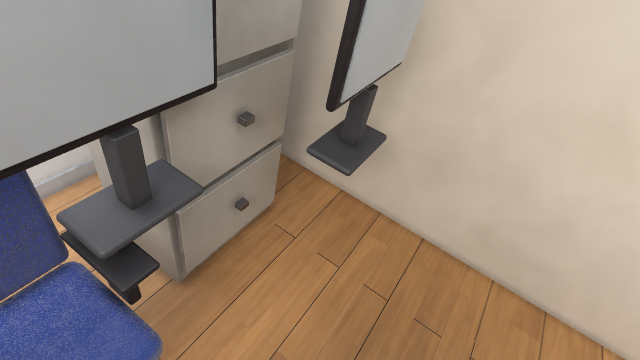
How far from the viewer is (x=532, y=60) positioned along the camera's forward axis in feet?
4.214

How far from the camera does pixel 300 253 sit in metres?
1.776

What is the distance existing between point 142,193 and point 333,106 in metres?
0.525

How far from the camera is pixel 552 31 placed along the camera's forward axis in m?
1.210

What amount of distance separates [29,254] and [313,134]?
1.467 m

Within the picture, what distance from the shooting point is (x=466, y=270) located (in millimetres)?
1898

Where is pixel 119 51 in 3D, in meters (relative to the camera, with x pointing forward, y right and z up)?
(0.625, -0.361, 0.232)

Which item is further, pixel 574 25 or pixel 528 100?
pixel 528 100

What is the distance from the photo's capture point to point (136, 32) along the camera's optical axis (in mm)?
634

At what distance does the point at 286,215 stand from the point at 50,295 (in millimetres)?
1161

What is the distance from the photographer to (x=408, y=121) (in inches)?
66.45

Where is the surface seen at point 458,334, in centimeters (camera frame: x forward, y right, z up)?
(161.7, 64.5, -72.0)

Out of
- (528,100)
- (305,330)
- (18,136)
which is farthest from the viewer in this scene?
(305,330)

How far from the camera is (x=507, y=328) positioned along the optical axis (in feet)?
5.539

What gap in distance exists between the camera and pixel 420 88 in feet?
5.158

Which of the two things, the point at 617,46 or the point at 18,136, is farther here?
the point at 617,46

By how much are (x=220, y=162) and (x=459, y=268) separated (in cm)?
140.1

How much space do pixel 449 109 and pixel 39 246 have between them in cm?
152.6

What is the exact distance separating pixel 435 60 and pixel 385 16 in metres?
0.698

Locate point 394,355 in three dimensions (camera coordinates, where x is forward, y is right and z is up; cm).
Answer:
(149.1, 32.0, -75.4)

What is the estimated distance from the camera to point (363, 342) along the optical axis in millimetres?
1507

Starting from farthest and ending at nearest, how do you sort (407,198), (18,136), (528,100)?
(407,198) → (528,100) → (18,136)
